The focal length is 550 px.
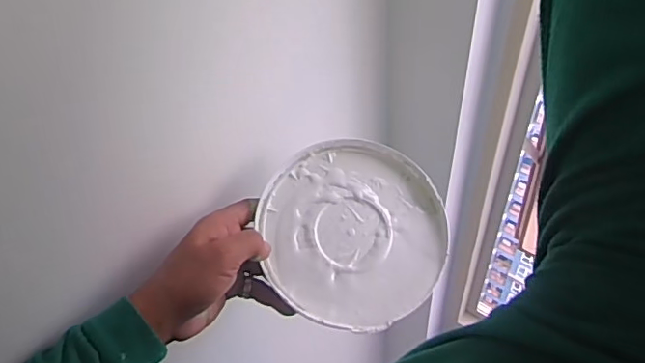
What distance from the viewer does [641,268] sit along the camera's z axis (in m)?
0.192

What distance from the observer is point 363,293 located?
1.583ft

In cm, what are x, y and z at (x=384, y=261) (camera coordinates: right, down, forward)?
(5.6, 7.2, 49.8)

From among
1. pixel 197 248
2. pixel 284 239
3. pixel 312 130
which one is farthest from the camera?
pixel 312 130

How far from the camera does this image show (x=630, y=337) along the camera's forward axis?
0.187 meters

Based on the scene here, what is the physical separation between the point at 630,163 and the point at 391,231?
308 millimetres

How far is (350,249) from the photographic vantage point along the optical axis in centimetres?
49.8

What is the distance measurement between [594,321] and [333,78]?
45.0cm

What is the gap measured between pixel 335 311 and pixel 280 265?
0.204ft

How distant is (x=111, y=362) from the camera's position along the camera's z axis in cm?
40.6

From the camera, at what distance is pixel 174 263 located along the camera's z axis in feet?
1.427

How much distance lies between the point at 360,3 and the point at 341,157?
0.175 metres

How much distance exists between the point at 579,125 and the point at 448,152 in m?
0.475

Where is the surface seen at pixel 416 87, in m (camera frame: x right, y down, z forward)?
(0.113, -0.113, 0.659)

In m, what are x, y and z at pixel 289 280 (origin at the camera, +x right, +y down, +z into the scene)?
(-0.029, 0.086, 0.481)

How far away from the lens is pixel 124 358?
41.0 cm

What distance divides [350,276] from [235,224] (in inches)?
4.41

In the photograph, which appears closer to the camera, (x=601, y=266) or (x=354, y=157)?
(x=601, y=266)

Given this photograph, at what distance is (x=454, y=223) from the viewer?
74.2cm

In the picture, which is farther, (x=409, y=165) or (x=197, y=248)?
(x=409, y=165)

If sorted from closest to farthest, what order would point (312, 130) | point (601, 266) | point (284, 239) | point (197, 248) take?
point (601, 266) < point (197, 248) < point (284, 239) < point (312, 130)

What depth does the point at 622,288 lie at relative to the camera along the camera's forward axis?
7.62 inches

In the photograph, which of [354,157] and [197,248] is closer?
[197,248]
